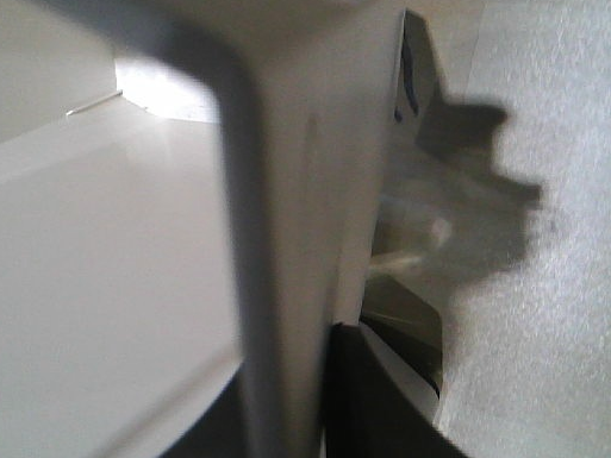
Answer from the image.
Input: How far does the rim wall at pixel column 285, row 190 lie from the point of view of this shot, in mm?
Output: It's 71 mm away.
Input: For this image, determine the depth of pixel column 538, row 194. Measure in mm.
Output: That's 724 mm.
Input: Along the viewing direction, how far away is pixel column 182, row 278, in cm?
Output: Roughly 33.6 cm.
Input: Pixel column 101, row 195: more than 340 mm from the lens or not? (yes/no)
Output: yes
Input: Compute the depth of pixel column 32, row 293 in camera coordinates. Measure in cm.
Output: It's roughly 30.1 cm from the lens.
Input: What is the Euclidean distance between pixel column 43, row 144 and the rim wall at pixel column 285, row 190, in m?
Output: roughly 0.455 m
